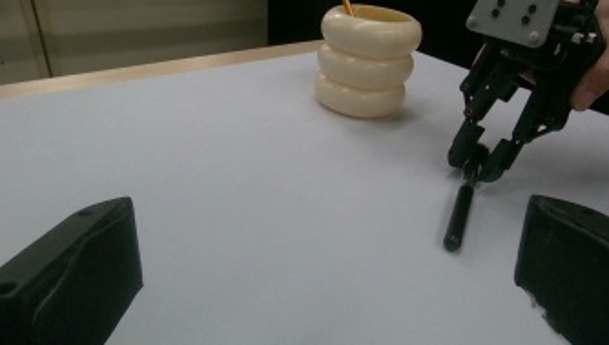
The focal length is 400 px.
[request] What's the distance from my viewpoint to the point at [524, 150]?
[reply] 41.1 cm
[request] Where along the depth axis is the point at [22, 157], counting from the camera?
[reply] 29.7 cm
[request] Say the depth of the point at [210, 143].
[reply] 34.9 cm
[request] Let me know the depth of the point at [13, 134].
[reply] 32.3 cm
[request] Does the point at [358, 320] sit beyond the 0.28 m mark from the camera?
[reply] No
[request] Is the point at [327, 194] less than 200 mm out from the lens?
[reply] No
